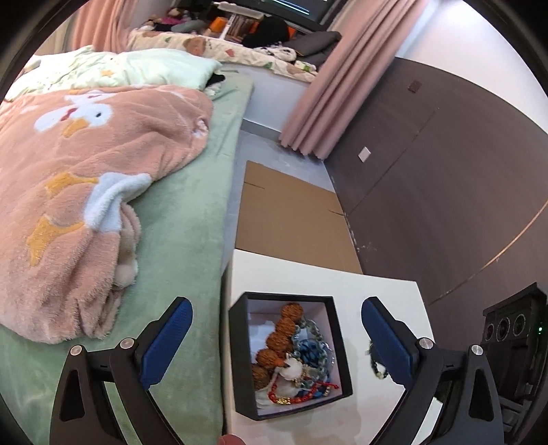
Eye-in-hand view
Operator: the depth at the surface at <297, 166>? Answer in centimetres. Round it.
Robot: 149 centimetres
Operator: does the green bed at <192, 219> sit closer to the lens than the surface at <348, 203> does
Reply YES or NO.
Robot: YES
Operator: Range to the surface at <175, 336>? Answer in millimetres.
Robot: 83 millimetres
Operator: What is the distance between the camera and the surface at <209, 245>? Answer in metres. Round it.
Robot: 0.27 metres
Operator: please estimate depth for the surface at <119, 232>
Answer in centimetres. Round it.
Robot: 18 centimetres
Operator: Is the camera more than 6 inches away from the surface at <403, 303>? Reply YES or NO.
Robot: YES
